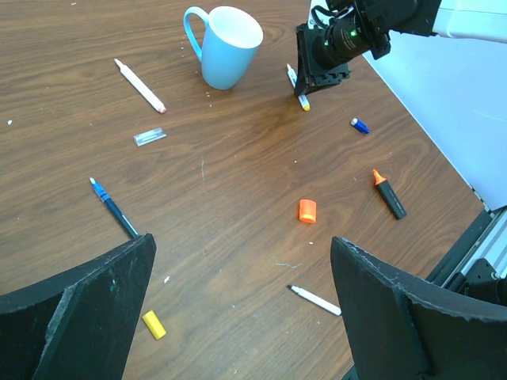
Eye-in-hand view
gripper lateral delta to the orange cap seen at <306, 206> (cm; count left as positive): -8.3
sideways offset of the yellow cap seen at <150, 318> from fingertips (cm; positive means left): 11.0
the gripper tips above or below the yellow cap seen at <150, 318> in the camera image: above
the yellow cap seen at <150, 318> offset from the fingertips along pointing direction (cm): 4.1
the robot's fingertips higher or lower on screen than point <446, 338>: higher
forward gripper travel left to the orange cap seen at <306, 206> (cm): 21.7
